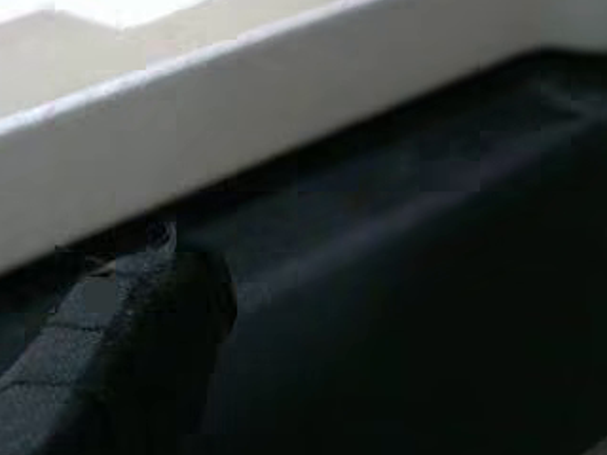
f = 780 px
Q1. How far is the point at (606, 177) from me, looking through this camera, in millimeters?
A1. 193 mm

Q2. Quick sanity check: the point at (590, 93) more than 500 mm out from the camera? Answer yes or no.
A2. no

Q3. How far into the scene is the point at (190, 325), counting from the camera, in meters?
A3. 0.091 m

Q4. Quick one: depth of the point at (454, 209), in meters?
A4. 0.180 m

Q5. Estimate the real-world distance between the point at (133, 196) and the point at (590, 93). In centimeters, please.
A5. 11.8 cm

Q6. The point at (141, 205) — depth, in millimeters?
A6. 182 mm

